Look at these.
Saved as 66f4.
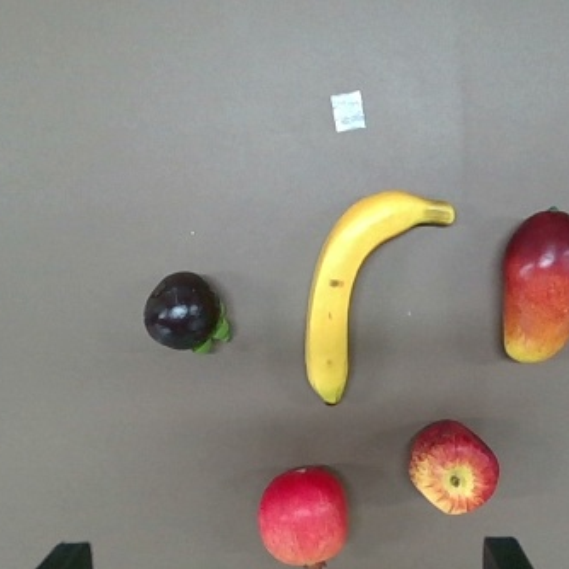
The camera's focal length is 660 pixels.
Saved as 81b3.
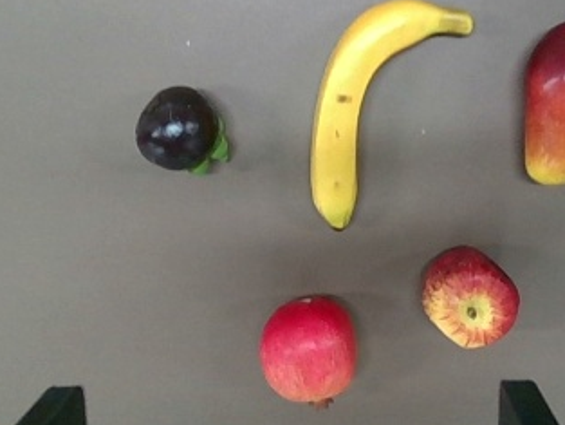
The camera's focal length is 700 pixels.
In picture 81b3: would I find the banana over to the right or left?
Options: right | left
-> right
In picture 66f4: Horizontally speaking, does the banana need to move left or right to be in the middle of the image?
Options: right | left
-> left
